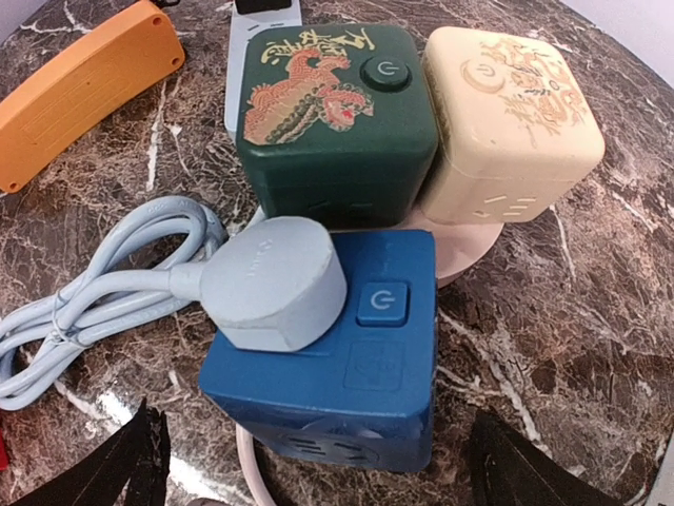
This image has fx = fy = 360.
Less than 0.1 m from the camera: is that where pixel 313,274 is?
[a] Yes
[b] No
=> a
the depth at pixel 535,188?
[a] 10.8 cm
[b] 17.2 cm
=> a
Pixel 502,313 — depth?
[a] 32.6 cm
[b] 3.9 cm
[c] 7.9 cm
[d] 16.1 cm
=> d
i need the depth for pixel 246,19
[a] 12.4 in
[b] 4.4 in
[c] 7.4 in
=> c
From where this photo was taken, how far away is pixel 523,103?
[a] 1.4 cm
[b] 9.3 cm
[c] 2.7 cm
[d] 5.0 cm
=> b
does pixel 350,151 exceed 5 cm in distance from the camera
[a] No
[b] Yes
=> b
